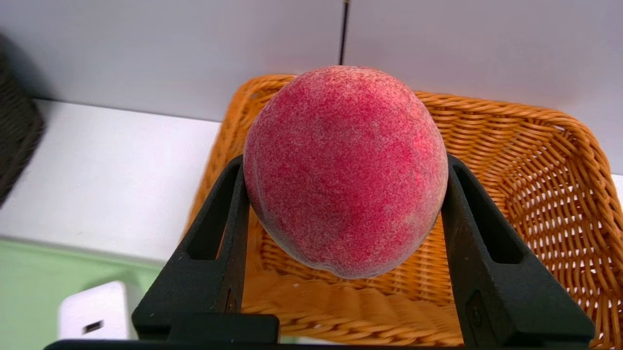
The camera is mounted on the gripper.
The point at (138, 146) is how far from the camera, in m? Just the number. 0.347
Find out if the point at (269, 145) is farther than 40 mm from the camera Yes.
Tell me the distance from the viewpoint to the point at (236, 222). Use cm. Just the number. 9.3
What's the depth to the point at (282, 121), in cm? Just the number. 9.6
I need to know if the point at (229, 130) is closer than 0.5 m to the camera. Yes.
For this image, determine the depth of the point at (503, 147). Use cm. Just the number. 28.1
